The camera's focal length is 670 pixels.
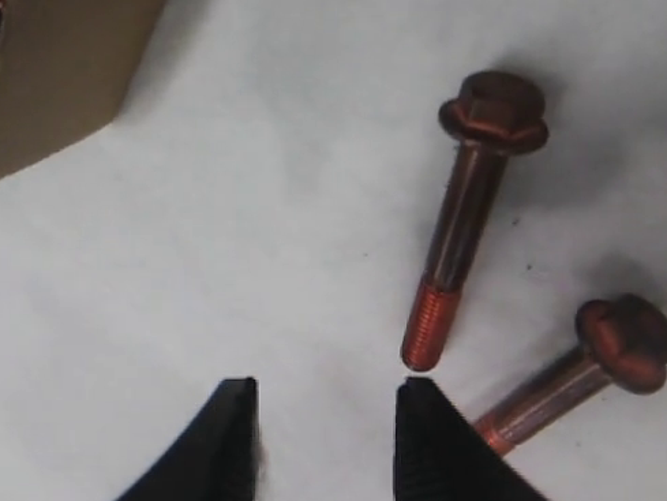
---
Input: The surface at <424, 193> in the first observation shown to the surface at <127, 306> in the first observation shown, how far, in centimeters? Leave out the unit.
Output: 10.4
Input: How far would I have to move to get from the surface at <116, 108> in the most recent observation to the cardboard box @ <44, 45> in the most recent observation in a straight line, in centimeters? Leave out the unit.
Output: 4.6
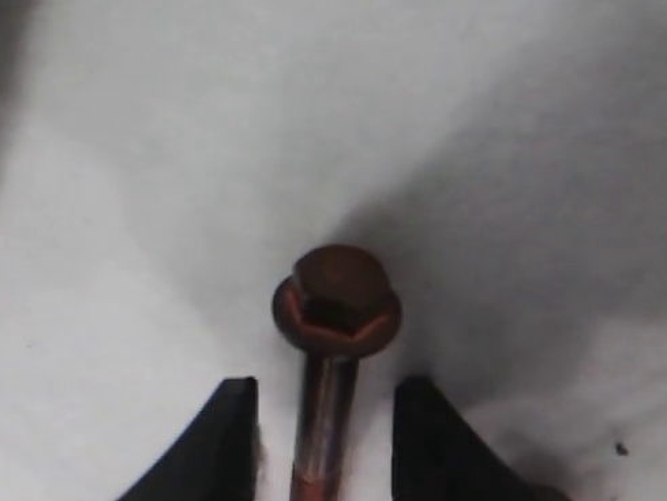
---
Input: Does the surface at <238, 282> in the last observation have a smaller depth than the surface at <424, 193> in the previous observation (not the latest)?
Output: yes
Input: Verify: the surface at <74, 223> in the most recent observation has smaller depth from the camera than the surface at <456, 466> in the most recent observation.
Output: no
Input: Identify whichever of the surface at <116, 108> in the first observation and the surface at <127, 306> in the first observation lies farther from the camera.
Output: surface at <127, 306> in the first observation
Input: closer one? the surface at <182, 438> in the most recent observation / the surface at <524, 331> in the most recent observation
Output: surface at <182, 438> in the most recent observation
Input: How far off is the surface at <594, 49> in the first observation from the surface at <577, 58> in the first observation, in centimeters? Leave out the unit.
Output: 0.3
